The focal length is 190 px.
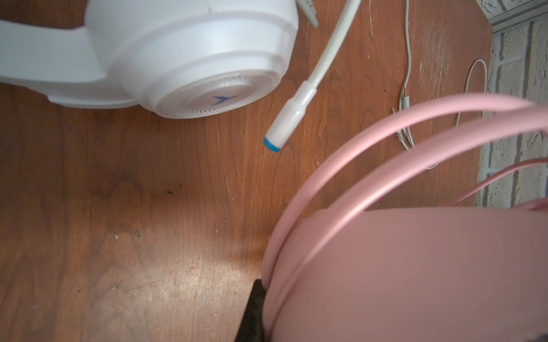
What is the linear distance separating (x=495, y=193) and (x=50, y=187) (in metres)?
0.836

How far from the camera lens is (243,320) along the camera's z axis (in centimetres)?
6.7

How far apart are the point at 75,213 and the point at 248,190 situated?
118 millimetres

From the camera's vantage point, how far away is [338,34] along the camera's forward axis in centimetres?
7.2

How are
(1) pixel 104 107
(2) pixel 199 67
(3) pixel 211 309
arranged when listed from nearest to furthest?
(2) pixel 199 67 < (1) pixel 104 107 < (3) pixel 211 309

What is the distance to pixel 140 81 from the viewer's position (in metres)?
0.077

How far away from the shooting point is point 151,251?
0.143 meters

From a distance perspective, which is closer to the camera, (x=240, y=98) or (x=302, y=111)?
(x=302, y=111)

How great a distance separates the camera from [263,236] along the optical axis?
19.0 centimetres

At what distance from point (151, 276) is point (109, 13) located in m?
0.150

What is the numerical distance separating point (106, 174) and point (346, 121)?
0.242 meters

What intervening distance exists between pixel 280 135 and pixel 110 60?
70mm

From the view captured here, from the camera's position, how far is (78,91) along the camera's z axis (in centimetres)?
8.5

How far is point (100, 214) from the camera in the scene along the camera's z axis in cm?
12.7

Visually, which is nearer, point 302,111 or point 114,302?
point 302,111

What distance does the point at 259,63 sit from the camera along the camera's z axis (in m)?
0.083

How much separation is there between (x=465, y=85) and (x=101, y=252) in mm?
663

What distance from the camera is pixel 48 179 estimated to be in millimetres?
114

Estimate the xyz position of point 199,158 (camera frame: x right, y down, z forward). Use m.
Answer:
(-0.056, -0.014, 0.156)

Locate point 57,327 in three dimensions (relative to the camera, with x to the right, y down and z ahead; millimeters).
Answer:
(-133, 88, 120)

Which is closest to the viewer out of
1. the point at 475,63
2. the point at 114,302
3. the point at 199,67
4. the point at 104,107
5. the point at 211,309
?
the point at 199,67

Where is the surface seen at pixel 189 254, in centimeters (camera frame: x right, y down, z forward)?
(-6.5, 5.9, 15.7)

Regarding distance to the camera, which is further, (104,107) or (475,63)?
(475,63)
